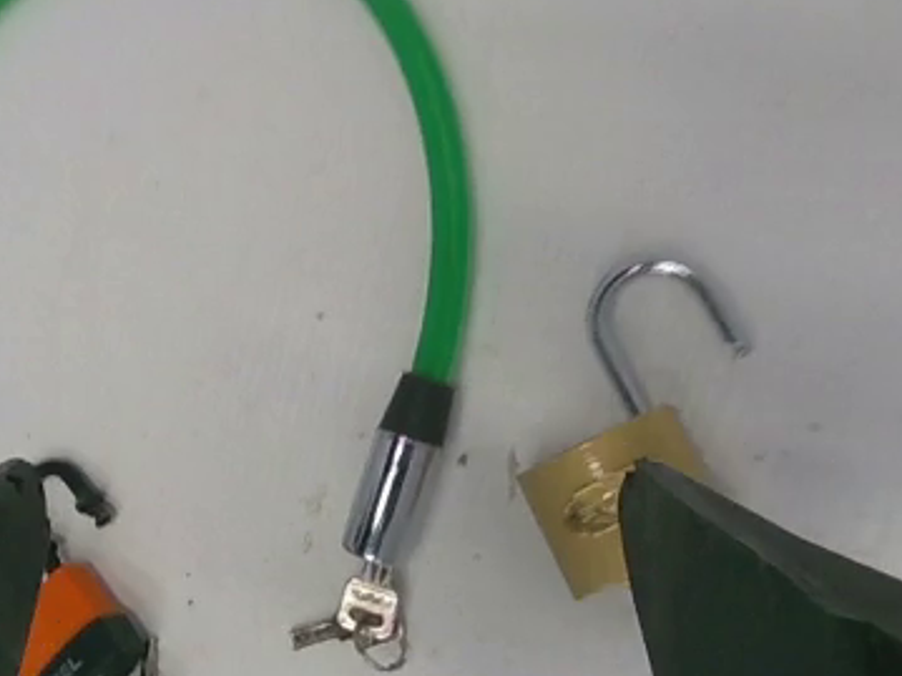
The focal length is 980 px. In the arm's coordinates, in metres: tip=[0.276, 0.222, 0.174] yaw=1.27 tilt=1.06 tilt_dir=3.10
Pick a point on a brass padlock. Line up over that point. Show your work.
Brass padlock: at (574, 488)
Spot straight below the gripper: (547, 486)
Error right in the picture: about 0.008 m
Error up in the picture: about -0.001 m
Picture right, in the arm's axes = (cos(yaw), sin(yaw)) = (cos(1.27), sin(1.27)) = (0.296, 0.955)
Picture up, in the arm's axes = (-sin(yaw), cos(yaw)) = (-0.955, 0.296)
Move = error right * picture right + error up * picture up = 0.008 * (0.296, 0.955) + (-0.001) * (-0.955, 0.296) = (0.003, 0.007) m
New position = tip + move = (0.276, 0.222) + (0.003, 0.007) = (0.279, 0.229) m
Distance to move = sqrt(0.003^2 + 0.007^2) = 0.008 m
Lined up to begin with (within 0.02 m)? 0.008 < 0.02, so yes
